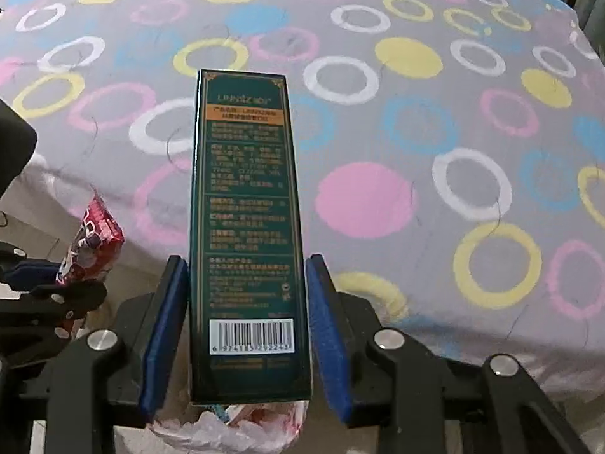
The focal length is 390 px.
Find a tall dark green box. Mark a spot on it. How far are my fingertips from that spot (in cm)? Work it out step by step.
Where the fingertips would meet: at (251, 280), depth ≈ 12.9 cm
Tall dark green box: at (244, 209), depth ≈ 12.6 cm
Forward = object depth - fingertip depth = 12.6 - 12.9 = -0.3 cm
Right of the fingertips ≈ -0.2 cm
Down from the fingertips ≈ -2.5 cm
Total distance = √(forward² + right² + down²) = √((-0.3)² + (-0.2)² + (-2.5)²) = 2.5 cm
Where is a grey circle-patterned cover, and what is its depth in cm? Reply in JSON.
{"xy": [312, 68], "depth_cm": 53.6}
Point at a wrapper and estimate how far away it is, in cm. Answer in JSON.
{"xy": [95, 237], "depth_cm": 18.6}
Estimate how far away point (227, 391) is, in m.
0.097
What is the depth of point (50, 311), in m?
0.155
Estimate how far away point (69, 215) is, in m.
0.410
